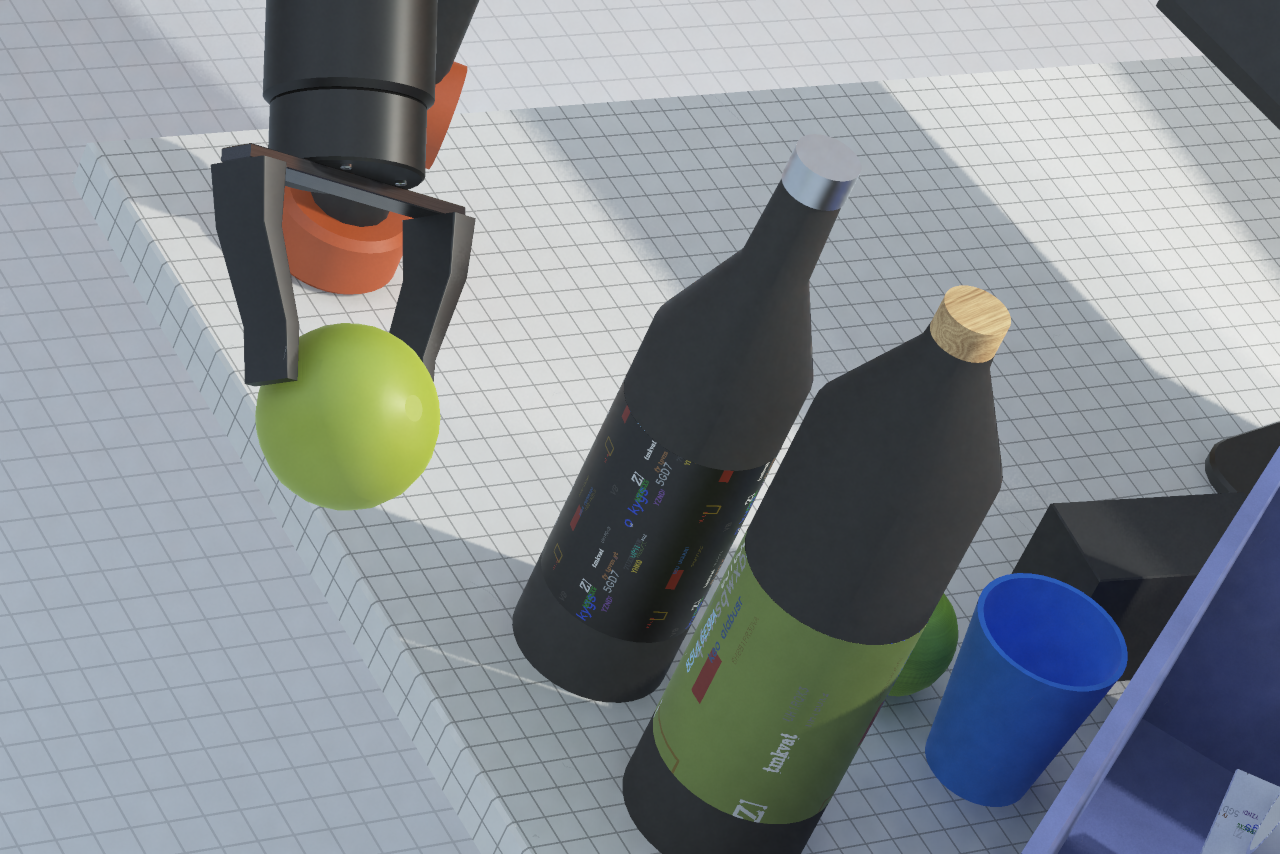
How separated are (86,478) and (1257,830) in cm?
121.1

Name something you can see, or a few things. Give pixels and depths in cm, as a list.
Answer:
- bottle (684, 450): 233.7 cm

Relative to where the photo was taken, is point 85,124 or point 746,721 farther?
point 85,124

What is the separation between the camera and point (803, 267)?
229.9 cm

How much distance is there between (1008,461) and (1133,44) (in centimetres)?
155.3

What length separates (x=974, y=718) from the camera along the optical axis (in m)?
2.443

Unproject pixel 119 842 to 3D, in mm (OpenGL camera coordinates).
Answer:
(-308, -246, -3160)

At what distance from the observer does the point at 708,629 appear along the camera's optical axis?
232.7 centimetres

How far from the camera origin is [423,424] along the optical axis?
2.140 m

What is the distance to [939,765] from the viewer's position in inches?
97.38

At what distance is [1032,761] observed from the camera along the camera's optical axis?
2453mm

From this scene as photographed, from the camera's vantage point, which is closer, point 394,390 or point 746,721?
point 394,390

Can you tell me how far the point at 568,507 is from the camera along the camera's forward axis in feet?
7.886

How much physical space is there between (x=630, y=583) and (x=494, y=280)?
0.292 m

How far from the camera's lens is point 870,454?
7.317 feet

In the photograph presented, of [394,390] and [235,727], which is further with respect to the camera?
[235,727]

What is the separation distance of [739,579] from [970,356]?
0.160 m

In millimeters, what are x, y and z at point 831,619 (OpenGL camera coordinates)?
(81, -82, -2273)
